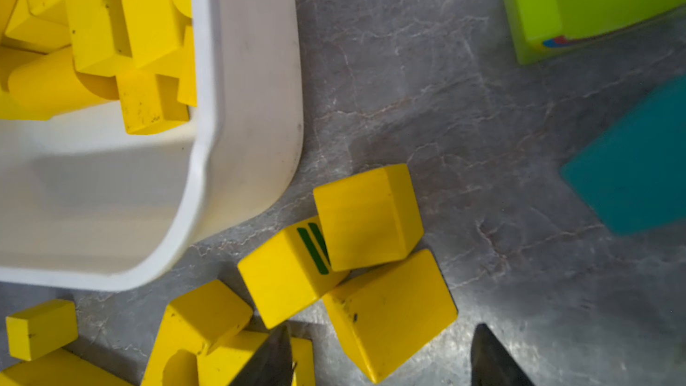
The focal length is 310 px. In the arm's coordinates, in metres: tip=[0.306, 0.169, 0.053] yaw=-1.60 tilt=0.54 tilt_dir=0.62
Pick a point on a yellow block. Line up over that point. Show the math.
Yellow block: at (388, 313)
Where the gripper would land: (400, 309)
Offset right in the image ≈ -0.004 m
Offset up in the image ≈ -0.001 m
Image right, in the arm's axes = (cos(yaw), sin(yaw)) = (cos(-1.60), sin(-1.60)) = (-0.029, -1.000)
Image up, in the arm's axes = (-sin(yaw), cos(yaw)) = (1.000, -0.029)
Move = offset right * image right + offset up * image up = -0.004 * (-0.029, -1.000) + (-0.001) * (1.000, -0.029) = (-0.001, 0.004) m
New position = tip + move = (0.306, 0.169) + (-0.001, 0.004) = (0.305, 0.173) m
Distance to move = sqrt((-0.001)^2 + 0.004^2) = 0.004 m
Lined up before the move (within 0.02 m)? 0.004 < 0.02, so yes
